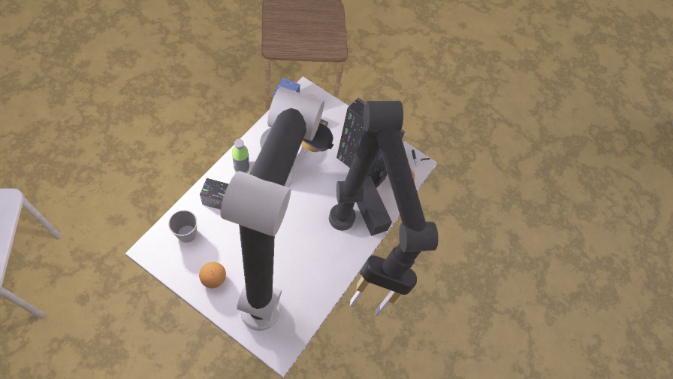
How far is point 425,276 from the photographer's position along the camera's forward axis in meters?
2.570

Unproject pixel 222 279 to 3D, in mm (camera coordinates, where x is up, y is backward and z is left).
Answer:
(-259, -1459, 329)

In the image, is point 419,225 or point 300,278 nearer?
point 419,225

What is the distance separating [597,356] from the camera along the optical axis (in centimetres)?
248.2

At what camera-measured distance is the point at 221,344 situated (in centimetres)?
230.7

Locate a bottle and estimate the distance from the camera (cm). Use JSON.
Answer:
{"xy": [240, 156], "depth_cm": 157.7}

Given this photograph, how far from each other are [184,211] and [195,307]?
11.09 inches

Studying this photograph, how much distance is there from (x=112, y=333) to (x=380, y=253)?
51.87 inches

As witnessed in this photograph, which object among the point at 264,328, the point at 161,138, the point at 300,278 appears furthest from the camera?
the point at 161,138

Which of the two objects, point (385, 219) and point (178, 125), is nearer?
point (385, 219)

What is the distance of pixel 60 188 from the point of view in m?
2.563

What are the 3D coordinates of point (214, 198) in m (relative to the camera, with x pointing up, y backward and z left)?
(-0.029, -1.549, 0.374)

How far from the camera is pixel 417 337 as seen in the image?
2.423 metres

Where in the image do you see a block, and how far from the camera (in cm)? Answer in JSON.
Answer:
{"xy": [373, 209], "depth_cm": 159.8}

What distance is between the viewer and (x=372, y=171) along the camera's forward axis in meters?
1.654

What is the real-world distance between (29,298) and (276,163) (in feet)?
6.485

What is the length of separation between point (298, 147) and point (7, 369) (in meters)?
1.971

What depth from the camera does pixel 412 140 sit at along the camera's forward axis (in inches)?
116.04

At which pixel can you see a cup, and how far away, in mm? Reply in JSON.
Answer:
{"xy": [183, 225], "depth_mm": 1566}

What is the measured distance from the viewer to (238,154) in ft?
5.154
